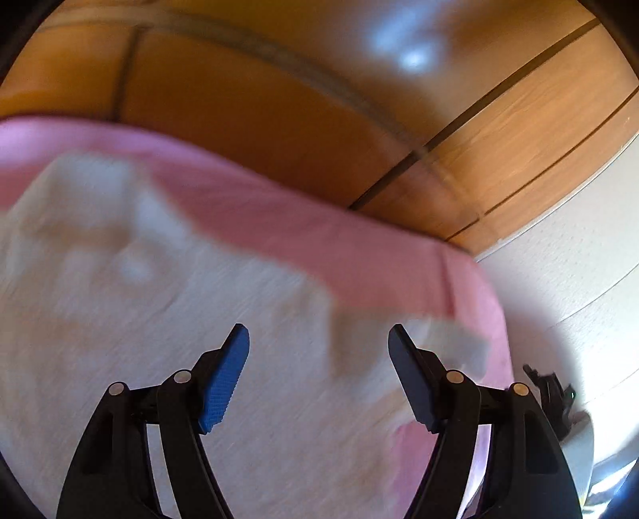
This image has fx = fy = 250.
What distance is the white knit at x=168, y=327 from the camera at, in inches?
4.9 inches.

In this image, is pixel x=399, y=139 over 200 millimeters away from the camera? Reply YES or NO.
YES.

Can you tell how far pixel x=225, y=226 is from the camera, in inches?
8.0 inches.

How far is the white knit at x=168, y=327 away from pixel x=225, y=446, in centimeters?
8.0 centimeters.

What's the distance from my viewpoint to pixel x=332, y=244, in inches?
11.1 inches.

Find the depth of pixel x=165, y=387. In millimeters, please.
62 millimeters.

